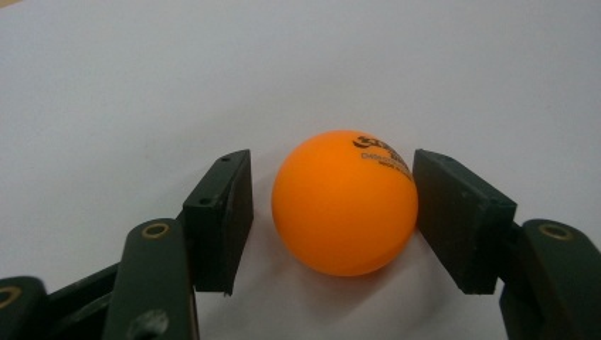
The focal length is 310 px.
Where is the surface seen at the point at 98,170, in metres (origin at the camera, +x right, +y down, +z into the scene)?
(-0.078, 0.000, 0.118)

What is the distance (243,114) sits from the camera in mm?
130

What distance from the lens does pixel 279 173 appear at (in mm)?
74

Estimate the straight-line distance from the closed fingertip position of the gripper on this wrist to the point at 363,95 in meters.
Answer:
0.044

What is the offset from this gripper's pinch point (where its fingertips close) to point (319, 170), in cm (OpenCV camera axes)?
(-0.5, -0.2, -3.7)

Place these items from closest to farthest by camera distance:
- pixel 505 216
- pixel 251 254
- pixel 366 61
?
pixel 505 216
pixel 251 254
pixel 366 61

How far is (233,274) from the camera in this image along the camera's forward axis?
7.5 centimetres

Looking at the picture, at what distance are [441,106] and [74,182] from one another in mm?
149

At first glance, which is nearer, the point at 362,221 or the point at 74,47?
the point at 362,221

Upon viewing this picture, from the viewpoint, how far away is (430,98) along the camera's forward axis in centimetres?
13.2

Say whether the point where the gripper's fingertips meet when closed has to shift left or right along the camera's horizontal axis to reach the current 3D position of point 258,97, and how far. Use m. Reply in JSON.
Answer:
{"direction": "left", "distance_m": 0.028}

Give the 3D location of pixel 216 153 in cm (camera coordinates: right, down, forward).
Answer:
(-3.3, -0.6, 12.0)

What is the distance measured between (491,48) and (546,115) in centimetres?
4.2

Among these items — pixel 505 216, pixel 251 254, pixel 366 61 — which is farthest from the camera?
pixel 366 61

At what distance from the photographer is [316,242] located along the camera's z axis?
2.96 inches

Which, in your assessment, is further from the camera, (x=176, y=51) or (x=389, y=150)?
(x=176, y=51)

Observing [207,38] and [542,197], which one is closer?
[542,197]

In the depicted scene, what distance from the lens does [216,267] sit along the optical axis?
0.227 feet

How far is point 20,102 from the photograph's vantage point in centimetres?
13.6

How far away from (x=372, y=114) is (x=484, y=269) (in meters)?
0.077

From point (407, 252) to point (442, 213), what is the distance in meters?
0.028

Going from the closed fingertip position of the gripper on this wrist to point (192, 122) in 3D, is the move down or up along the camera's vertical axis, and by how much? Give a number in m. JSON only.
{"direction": "up", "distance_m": 0.022}

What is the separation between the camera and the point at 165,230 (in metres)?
0.065

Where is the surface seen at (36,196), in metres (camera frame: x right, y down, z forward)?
(-0.098, 0.010, 0.113)

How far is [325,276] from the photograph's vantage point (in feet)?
0.320
